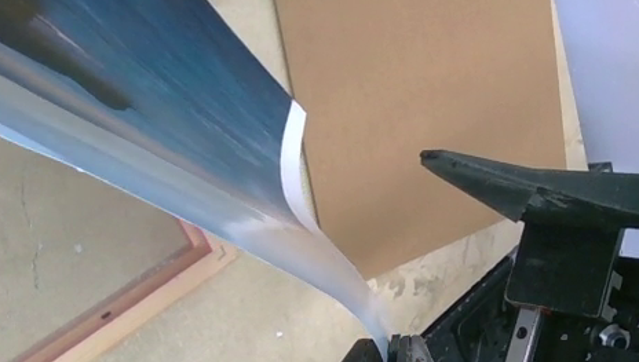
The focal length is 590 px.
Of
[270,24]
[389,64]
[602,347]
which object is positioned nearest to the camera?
[602,347]

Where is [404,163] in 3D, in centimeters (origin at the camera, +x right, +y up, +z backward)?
(8.2, 1.7, -56.8)

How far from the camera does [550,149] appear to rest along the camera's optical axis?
2.385 feet

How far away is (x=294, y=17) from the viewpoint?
497 millimetres

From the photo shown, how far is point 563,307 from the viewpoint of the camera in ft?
0.790

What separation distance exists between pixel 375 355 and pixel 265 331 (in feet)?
1.210

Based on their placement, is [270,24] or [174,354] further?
[270,24]

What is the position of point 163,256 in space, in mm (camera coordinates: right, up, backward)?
(-106, -53, -429)

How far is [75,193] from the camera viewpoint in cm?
39.8

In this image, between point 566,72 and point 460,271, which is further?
point 566,72

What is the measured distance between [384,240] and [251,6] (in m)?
0.228

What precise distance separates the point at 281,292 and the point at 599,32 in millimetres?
555

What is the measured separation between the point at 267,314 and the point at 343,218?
106mm

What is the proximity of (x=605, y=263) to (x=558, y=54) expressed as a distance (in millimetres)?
579

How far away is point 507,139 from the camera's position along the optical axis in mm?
671

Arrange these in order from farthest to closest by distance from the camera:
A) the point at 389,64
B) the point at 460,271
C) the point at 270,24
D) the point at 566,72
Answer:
the point at 566,72
the point at 460,271
the point at 389,64
the point at 270,24

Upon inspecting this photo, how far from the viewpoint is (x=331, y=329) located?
0.515 m

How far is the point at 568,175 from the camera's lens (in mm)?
221

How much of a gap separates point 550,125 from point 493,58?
139 millimetres

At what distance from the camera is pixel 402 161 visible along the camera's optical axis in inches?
22.38

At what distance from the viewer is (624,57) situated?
734 millimetres

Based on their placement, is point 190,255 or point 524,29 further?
point 524,29

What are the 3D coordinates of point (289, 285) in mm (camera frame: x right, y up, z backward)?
(-23, -87, -493)
